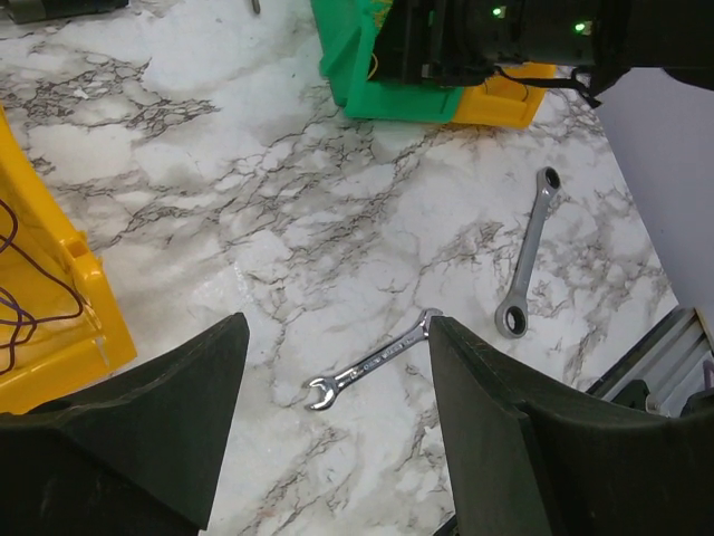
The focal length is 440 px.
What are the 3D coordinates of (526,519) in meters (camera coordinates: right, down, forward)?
(0.027, 0.039, 0.069)

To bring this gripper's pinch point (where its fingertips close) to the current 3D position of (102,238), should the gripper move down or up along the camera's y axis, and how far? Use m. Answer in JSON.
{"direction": "up", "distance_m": 0.041}

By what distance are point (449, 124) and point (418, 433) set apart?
0.314m

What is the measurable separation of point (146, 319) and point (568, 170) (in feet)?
1.717

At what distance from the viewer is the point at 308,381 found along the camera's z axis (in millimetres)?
323

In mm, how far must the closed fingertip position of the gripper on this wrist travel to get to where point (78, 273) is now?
134

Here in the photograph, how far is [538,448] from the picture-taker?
64 mm

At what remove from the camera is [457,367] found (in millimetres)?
112

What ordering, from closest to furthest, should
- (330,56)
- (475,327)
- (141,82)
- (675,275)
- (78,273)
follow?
(78,273) < (141,82) < (330,56) < (475,327) < (675,275)

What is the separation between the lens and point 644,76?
593 millimetres

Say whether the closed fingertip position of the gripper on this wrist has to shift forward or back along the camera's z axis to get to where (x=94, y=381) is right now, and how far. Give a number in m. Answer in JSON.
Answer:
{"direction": "forward", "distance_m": 0.091}

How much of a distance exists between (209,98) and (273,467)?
0.276 meters

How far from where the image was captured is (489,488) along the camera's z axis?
0.087 m

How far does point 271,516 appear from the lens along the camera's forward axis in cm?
28.9

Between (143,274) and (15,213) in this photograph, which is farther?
(143,274)

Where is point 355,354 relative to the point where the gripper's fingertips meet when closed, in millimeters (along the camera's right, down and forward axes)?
(3, 46, 199)

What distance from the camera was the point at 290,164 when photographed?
358 millimetres

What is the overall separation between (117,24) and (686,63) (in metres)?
0.361

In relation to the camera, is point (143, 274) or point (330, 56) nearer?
point (143, 274)

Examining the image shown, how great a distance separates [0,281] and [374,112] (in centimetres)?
29.3

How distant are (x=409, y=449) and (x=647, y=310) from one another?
1.400 feet

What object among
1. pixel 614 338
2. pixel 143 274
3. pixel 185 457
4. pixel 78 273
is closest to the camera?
pixel 185 457

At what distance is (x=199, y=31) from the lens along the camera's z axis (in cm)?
34.3

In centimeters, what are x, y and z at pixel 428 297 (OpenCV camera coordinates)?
(6.3, 2.2, 39.9)

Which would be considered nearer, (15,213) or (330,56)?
(15,213)

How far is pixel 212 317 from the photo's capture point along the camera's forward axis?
0.300 meters

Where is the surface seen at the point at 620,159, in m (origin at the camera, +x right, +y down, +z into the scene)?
(0.389, -0.170, 0.646)
